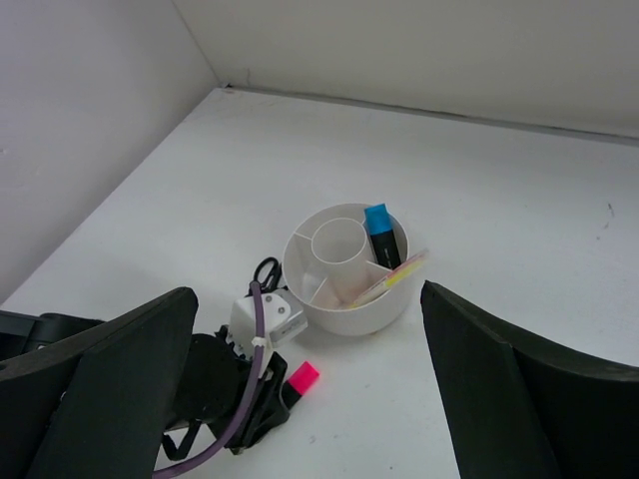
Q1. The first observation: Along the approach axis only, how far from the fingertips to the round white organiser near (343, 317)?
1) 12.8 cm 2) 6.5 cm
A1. 1

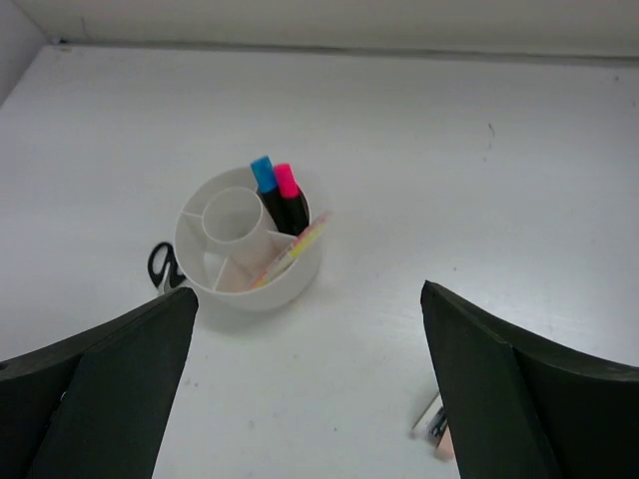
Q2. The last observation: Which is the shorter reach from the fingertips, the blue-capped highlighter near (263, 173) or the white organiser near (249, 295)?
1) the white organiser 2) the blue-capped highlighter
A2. 1

